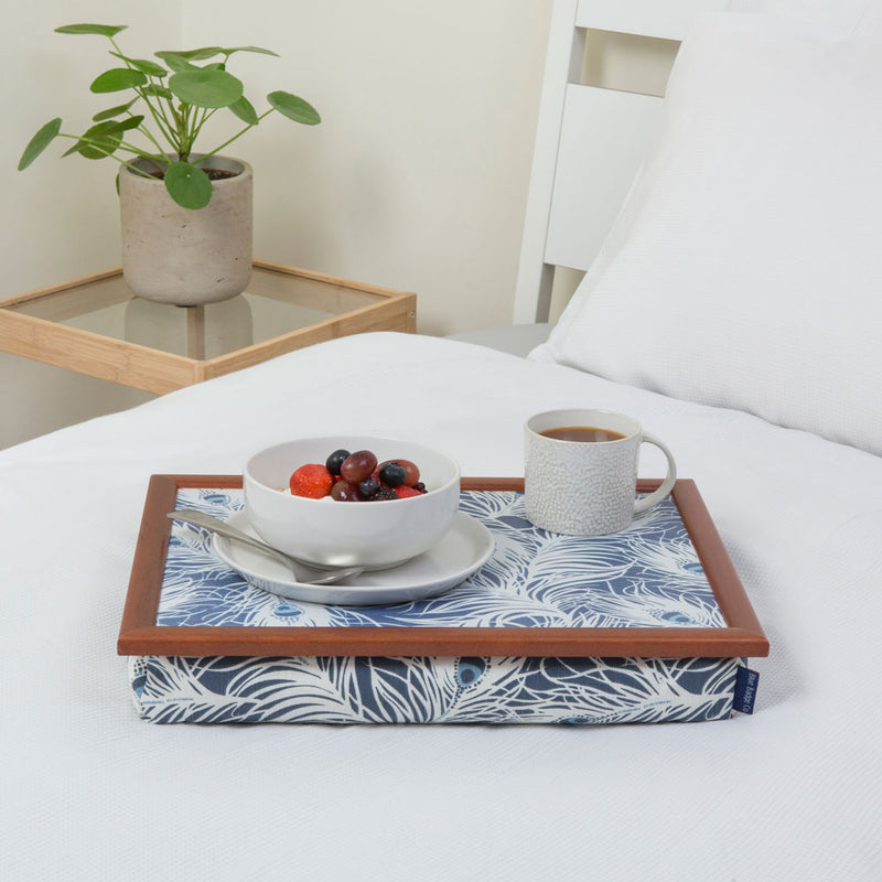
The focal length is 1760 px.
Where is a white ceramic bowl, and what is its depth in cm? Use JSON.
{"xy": [350, 519], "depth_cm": 122.1}
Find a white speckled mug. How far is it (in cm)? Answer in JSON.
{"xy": [587, 472], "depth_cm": 136.8}
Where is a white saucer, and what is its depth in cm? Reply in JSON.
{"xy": [375, 582], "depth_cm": 125.2}
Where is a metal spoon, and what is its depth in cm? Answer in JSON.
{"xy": [256, 544], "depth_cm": 126.7}
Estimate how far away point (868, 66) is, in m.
1.880
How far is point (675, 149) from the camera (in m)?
1.985
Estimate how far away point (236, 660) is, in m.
1.168
